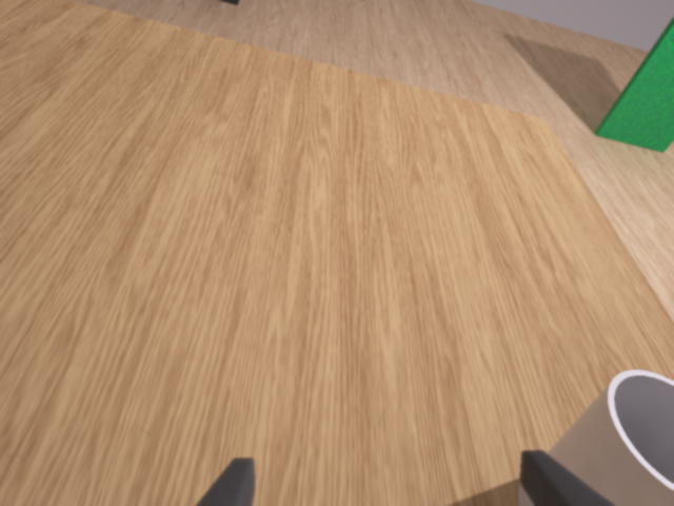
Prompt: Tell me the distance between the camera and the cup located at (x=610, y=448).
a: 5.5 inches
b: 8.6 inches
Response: b

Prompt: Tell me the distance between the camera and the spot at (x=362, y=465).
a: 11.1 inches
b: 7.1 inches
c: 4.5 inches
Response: a

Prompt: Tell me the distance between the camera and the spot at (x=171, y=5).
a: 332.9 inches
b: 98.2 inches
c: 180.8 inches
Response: b

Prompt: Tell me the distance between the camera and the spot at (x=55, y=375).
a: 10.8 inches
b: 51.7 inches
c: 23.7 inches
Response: a

